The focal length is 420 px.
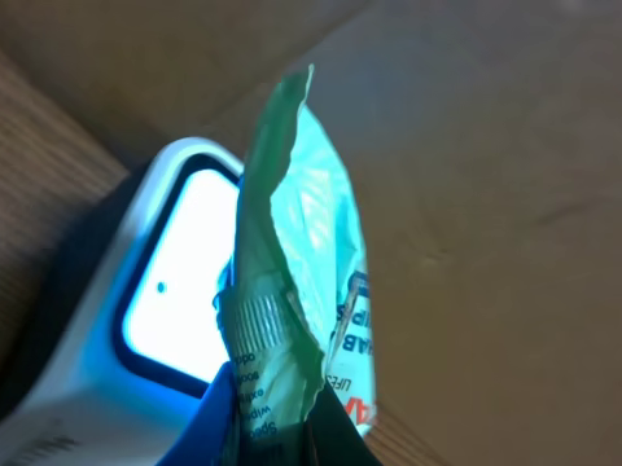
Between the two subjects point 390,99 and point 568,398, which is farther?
point 568,398

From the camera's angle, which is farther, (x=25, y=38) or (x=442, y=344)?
(x=442, y=344)

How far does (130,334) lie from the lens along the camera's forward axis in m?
0.120

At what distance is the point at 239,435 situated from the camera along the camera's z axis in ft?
0.230

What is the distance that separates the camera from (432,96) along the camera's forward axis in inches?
7.83

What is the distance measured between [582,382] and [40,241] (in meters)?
0.357

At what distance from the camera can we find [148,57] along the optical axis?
0.679ft

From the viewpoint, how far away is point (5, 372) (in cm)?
15.1

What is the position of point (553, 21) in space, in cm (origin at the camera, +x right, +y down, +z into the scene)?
(9.5, -8.3, 17.2)

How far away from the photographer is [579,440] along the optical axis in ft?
1.194

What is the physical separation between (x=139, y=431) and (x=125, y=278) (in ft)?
0.148

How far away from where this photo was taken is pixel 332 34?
0.618 ft

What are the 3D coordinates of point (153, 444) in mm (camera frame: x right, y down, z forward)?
(-47, 63, 122)

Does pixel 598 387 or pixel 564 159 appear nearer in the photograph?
pixel 564 159

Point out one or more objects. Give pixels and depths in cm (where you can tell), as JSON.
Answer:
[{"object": "scanner", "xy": [147, 311], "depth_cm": 12.6}, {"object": "pale green packet", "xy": [301, 246]}]

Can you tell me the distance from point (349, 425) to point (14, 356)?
152 millimetres

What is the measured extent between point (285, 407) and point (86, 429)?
0.074 metres

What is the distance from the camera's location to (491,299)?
0.904ft
